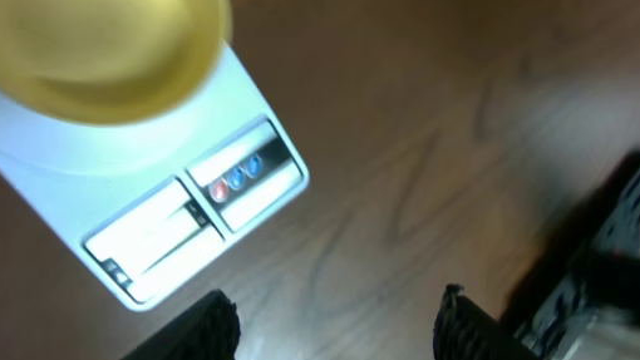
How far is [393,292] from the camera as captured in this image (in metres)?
0.359

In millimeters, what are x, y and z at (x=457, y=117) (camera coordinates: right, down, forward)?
(134, -61, 388)

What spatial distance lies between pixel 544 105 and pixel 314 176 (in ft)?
0.943

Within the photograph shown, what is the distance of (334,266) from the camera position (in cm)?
33.6

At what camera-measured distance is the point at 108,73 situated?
0.752 feet

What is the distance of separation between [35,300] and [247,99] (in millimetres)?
181

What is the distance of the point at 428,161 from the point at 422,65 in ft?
0.290

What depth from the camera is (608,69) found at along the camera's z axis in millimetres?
486

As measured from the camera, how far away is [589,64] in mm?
472

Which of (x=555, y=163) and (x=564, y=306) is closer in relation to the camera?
(x=564, y=306)

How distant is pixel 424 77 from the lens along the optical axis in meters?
0.373

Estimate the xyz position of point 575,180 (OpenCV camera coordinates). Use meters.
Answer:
(0.299, 0.000, 0.459)

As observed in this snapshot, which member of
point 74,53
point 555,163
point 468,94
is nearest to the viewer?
point 74,53

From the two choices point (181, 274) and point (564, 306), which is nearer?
point (181, 274)

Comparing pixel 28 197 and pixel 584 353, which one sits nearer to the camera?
pixel 28 197

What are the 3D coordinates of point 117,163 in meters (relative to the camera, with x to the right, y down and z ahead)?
(-0.120, -0.010, 0.248)

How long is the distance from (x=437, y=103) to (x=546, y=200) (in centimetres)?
17.9

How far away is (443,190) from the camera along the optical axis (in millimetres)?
381

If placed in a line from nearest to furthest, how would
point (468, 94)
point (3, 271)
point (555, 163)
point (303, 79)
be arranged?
point (3, 271), point (303, 79), point (468, 94), point (555, 163)

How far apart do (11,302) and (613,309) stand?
49.7 centimetres

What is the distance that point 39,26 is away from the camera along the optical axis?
21.7 cm

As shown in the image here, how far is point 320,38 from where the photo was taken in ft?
1.087

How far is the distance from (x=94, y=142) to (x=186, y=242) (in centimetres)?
8.4
